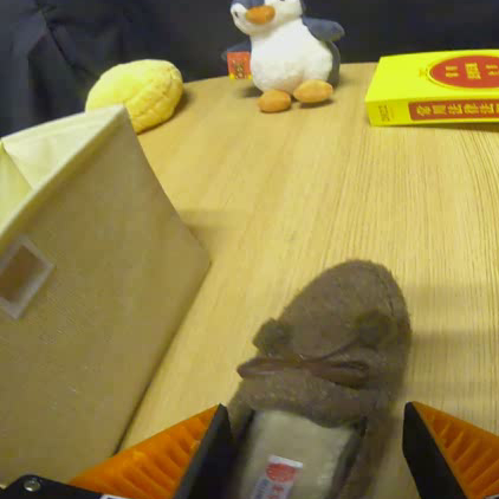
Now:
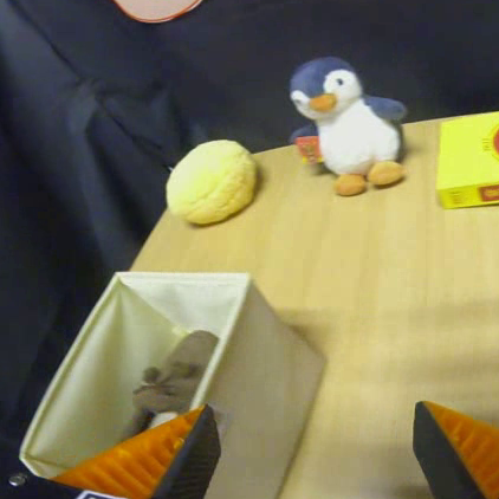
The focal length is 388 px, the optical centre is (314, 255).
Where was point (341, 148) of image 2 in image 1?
[271, 63]
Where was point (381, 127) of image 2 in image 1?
[316, 46]
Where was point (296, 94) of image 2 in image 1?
[235, 6]
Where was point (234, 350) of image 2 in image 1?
[85, 178]
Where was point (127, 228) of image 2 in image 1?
hidden
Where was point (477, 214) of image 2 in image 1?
[405, 133]
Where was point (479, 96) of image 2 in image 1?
[425, 42]
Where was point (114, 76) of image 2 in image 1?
[70, 5]
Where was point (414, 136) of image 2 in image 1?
[351, 71]
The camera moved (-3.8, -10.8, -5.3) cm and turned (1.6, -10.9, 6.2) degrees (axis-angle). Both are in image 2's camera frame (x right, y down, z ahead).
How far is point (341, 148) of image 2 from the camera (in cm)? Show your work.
In image 1: (271, 63)
Lens distortion: too large to triangulate
Estimated depth ≈ 53.1 cm
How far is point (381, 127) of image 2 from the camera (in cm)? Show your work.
In image 1: (316, 46)
Lens distortion: too large to triangulate
Estimated depth ≈ 51.3 cm
